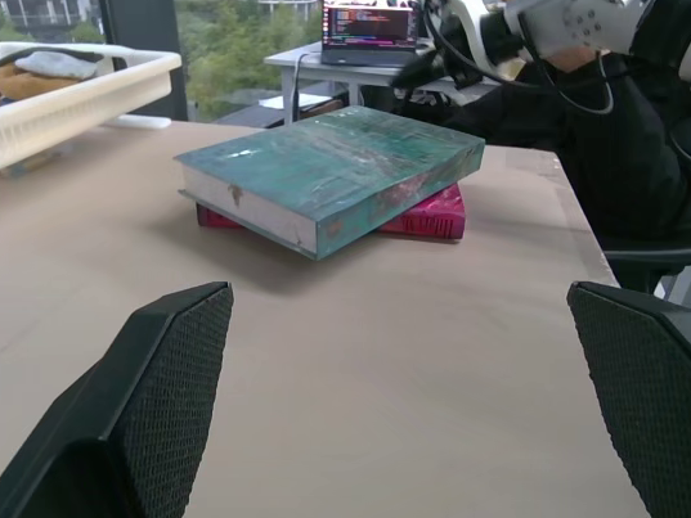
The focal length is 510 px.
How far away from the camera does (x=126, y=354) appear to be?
69 mm

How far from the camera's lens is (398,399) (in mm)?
266

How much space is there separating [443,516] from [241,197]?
0.825 ft

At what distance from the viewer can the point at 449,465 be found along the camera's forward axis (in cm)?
22.9

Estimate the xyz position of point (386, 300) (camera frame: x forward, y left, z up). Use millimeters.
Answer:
(348, -28, -29)

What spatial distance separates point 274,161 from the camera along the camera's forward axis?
16.51 inches

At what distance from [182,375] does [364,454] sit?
0.582 ft

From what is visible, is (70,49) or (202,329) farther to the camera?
(70,49)

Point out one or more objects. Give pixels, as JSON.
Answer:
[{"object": "laptop", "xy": [371, 17]}]

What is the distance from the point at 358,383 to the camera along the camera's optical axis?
0.275 meters

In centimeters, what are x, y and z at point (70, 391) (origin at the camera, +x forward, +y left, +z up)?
(6.4, 3.5, -1.7)

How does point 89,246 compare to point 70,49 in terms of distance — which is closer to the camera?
point 89,246

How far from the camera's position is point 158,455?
0.068 m

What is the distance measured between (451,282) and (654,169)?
58.0cm

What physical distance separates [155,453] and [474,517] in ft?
0.596

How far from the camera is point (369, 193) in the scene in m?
0.372

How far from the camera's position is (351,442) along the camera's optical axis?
0.240m

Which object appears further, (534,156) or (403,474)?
(534,156)
